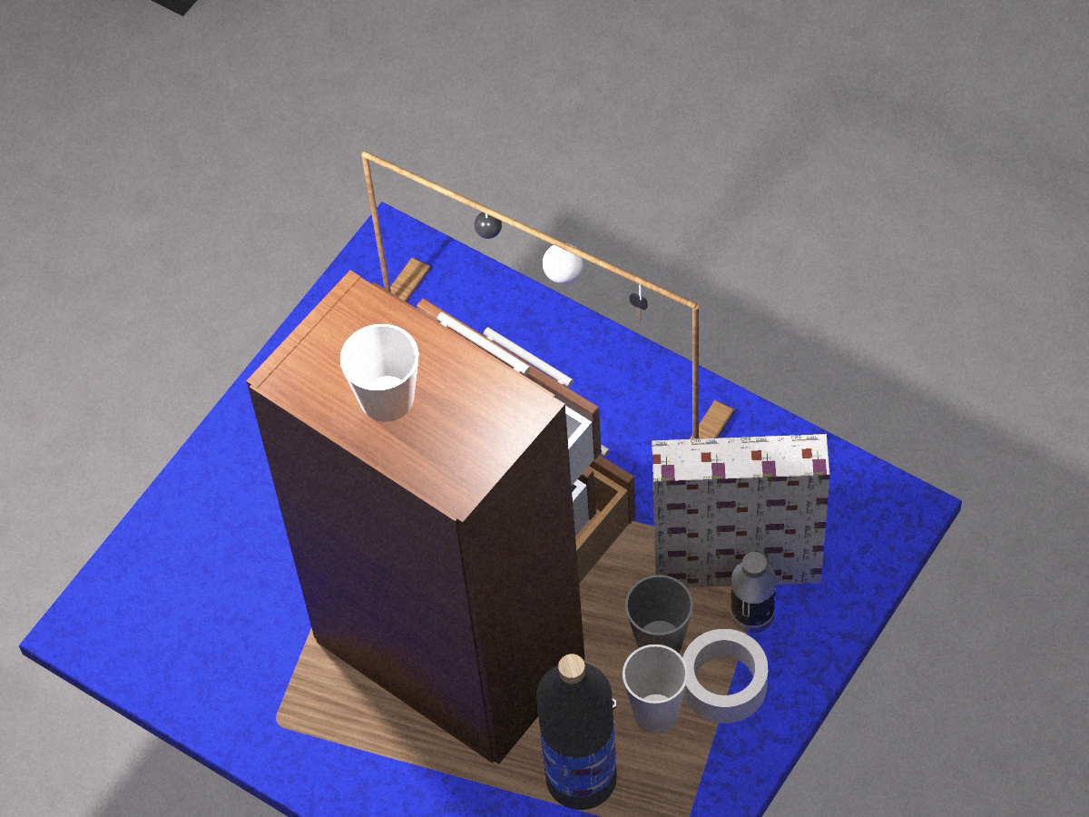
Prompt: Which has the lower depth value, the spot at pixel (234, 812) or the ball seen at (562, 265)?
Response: The ball seen at (562, 265).

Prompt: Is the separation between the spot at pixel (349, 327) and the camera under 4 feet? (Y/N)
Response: N.

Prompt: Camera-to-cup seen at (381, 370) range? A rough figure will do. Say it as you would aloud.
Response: Ten feet.

